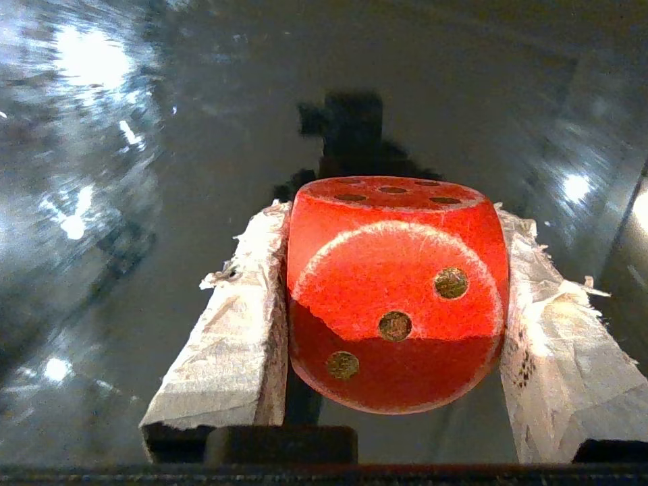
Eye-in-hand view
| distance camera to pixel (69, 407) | 21.8 cm |
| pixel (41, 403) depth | 22.1 cm |
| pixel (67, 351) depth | 20.9 cm |
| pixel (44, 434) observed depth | 22.3 cm |
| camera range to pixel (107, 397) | 21.3 cm |
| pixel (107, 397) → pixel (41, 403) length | 3.7 cm |
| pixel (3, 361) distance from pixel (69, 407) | 3.9 cm |
